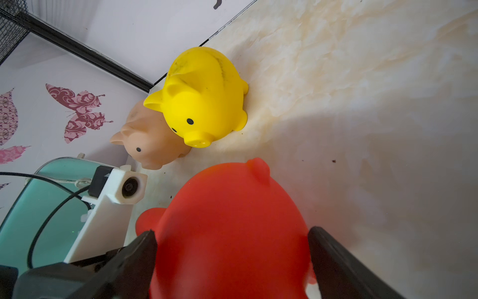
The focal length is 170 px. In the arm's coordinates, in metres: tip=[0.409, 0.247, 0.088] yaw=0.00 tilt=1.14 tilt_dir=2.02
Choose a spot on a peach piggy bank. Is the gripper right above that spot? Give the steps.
Peach piggy bank: pixel (147, 144)
Going straight down, the gripper lands at: (234, 239)
Error right in the image ≈ -0.179 m
Error up in the image ≈ 0.120 m
Image right, in the arm's axes = (cos(yaw), sin(yaw)) = (cos(0.00), sin(0.00)) = (1.000, 0.000)
Image up, in the arm's axes = (-sin(yaw), cos(yaw)) = (0.000, 1.000)
Move = error right * image right + error up * image up = -0.179 * (1.000, 0.000) + 0.120 * (0.000, 1.000) = (-0.179, 0.120) m
New position = tip + move = (0.409, 0.247) + (-0.179, 0.120) = (0.230, 0.367) m
Length of the move = sqrt((-0.179)^2 + 0.120^2) = 0.216 m
Lined up (within 0.02 m)? 0.216 >= 0.02, so no
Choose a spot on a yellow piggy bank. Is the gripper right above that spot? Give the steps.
Yellow piggy bank: pixel (204, 98)
Going straight down, the gripper lands at: (234, 239)
Error right in the image ≈ -0.041 m
Error up in the image ≈ 0.122 m
Image right, in the arm's axes = (cos(yaw), sin(yaw)) = (cos(0.00), sin(0.00)) = (1.000, 0.000)
Image up, in the arm's axes = (-sin(yaw), cos(yaw)) = (0.000, 1.000)
Move = error right * image right + error up * image up = -0.041 * (1.000, 0.000) + 0.122 * (0.000, 1.000) = (-0.041, 0.122) m
New position = tip + move = (0.409, 0.247) + (-0.041, 0.122) = (0.368, 0.369) m
Length of the move = sqrt((-0.041)^2 + 0.122^2) = 0.129 m
Lined up (within 0.02 m)? 0.129 >= 0.02, so no
